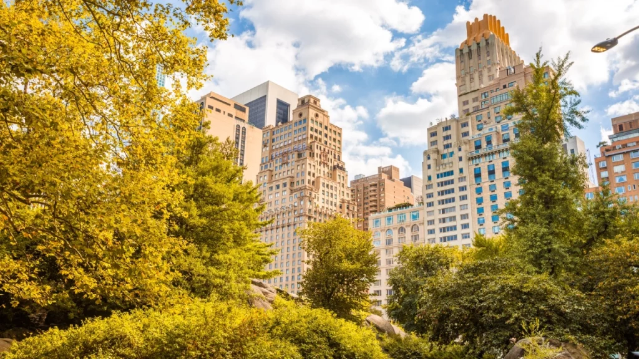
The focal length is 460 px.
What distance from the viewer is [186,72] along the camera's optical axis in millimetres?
11977

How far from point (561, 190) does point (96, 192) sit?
83.4 ft

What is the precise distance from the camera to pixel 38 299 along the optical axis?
43.9 feet

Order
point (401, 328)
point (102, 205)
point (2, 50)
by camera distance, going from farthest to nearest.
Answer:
point (401, 328) > point (102, 205) > point (2, 50)

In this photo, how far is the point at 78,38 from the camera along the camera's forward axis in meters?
11.1

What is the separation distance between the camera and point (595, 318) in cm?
1809

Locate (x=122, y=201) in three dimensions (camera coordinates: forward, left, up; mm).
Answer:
(10797, 4639, -507)

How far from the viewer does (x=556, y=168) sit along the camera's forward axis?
92.8 ft

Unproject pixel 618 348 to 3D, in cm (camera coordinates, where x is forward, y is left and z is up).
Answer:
(1788, -1165, -661)

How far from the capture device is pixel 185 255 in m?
24.1

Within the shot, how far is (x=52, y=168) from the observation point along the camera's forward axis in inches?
349

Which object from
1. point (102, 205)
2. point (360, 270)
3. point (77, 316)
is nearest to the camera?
point (102, 205)

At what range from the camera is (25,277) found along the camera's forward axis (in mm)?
10883

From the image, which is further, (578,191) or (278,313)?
(578,191)

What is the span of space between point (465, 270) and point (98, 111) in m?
18.9

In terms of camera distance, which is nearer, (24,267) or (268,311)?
(24,267)

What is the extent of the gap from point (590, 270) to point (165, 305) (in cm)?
1962

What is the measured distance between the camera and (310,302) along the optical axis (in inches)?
1268

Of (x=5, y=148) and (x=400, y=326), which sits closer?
(x=5, y=148)

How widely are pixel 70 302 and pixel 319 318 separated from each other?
35.9 ft

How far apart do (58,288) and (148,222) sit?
12.0 m

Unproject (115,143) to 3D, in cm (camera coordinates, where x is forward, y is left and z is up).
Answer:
(1123, 501, 88)

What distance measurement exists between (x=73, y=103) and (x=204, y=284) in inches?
602
